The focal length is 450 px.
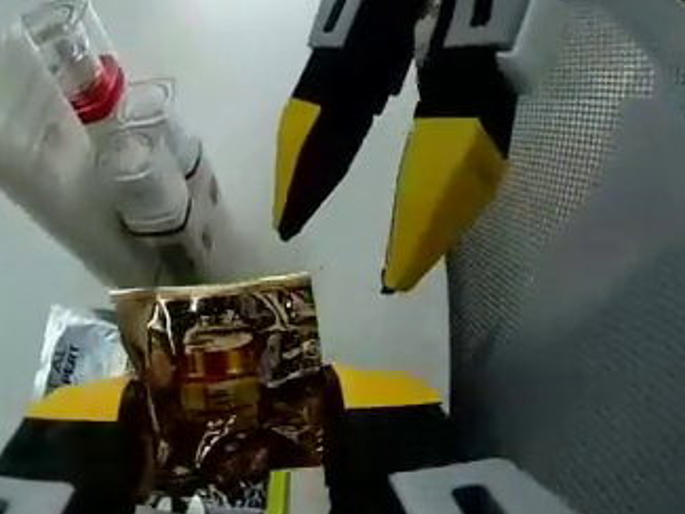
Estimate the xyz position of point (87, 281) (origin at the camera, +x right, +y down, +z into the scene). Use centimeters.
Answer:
(-16.5, 2.2, 25.9)

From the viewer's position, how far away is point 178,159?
0.19m

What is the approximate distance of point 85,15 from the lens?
0.14 metres

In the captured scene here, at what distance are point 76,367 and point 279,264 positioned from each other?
0.14 meters

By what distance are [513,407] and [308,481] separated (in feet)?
0.38

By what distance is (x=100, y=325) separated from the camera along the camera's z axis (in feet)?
0.80

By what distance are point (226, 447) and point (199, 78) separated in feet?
1.05

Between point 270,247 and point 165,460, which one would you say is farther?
point 270,247

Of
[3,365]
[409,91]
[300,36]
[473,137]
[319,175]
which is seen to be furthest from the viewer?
[300,36]

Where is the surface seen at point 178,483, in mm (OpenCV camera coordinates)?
(-45, 73, 120)

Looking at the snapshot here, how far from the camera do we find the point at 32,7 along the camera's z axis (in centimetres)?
45.4

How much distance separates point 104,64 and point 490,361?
0.26 metres

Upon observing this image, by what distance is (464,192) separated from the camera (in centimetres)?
10.9

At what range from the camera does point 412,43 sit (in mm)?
156

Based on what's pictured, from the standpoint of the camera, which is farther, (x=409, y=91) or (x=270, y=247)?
(x=409, y=91)

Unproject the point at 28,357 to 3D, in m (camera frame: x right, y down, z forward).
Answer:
(-0.194, 0.076, 0.231)

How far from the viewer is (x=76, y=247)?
16.4 centimetres

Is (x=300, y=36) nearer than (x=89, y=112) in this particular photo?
No

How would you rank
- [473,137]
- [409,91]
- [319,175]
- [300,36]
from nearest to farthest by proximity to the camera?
1. [473,137]
2. [319,175]
3. [409,91]
4. [300,36]

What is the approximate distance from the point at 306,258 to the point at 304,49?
204 millimetres

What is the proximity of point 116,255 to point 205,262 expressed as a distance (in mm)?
48

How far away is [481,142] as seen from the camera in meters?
0.10

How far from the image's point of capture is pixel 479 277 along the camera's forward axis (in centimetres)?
26.8
